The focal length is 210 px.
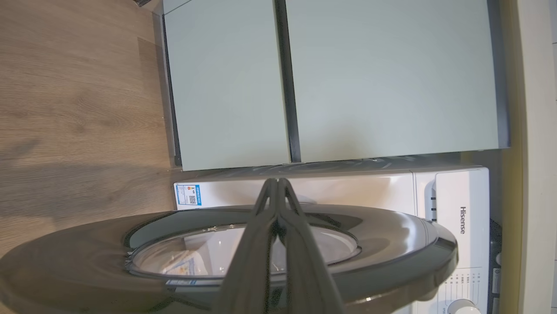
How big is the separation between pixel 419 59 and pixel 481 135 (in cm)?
17.3

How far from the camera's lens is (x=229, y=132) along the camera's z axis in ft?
1.903

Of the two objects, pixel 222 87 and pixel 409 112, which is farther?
pixel 222 87

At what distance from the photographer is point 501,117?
0.344m

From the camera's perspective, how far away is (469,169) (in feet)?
1.206

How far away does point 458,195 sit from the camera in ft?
1.211

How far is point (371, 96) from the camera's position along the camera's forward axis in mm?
427

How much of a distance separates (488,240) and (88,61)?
0.997m

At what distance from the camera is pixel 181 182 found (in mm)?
690

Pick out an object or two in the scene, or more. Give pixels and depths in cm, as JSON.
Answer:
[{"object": "door", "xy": [348, 78], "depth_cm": 44.3}]

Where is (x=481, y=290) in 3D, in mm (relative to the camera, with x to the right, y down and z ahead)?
(368, 249, 362)

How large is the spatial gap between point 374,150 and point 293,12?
1.175ft

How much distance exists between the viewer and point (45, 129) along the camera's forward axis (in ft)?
1.501

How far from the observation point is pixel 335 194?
46.8 centimetres

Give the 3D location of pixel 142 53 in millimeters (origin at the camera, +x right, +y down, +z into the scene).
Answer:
(-462, -336, 705)

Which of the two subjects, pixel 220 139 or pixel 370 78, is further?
pixel 220 139

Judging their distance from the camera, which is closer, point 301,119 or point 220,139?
point 301,119

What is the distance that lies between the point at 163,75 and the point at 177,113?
0.204 meters
